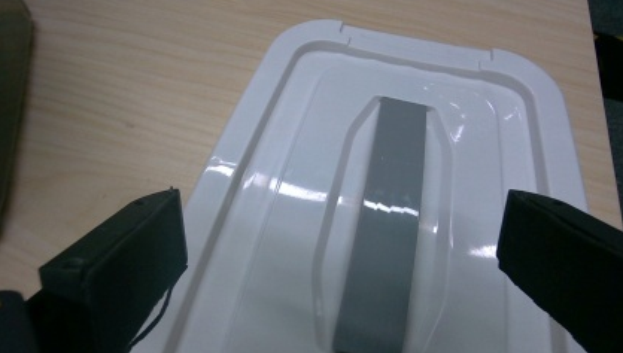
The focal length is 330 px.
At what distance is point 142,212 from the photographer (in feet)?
0.23

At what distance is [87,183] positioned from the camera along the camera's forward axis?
159 mm

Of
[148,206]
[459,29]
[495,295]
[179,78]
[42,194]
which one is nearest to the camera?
[148,206]

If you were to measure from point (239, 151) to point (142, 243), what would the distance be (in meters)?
0.10

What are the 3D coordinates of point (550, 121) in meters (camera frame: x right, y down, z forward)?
(0.132, -0.030, 0.176)

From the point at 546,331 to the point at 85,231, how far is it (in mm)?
201

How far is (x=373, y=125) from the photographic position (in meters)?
0.18

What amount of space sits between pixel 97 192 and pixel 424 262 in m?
0.16

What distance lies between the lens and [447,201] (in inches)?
6.10

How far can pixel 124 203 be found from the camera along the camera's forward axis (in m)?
0.15

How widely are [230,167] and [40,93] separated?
0.13 metres

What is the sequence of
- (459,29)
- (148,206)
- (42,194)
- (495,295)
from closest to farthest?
1. (148,206)
2. (495,295)
3. (42,194)
4. (459,29)

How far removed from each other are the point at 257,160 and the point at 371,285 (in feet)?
0.27

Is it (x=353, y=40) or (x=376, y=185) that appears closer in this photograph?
(x=376, y=185)

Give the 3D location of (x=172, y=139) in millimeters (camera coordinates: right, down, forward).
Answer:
(-74, -20, 172)

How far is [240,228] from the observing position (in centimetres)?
14.8

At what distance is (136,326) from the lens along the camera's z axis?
6.4 cm

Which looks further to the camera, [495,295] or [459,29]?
[459,29]

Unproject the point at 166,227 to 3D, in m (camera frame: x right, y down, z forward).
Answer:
(-0.033, 0.011, 0.073)

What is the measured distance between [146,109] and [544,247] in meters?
0.19

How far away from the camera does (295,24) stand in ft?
0.72

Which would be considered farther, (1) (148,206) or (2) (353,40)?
(2) (353,40)

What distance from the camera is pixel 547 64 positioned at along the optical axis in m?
0.20
